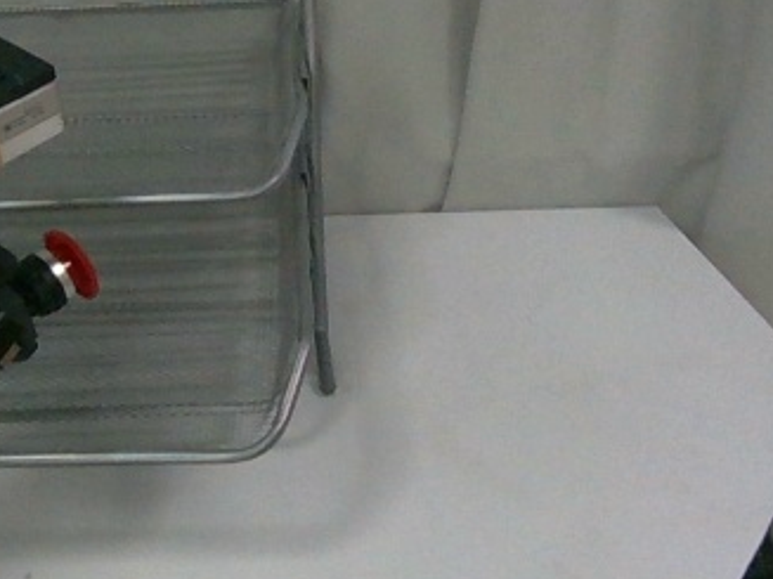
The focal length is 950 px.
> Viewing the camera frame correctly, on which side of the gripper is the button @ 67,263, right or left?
Left.
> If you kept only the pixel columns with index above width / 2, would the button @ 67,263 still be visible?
No.
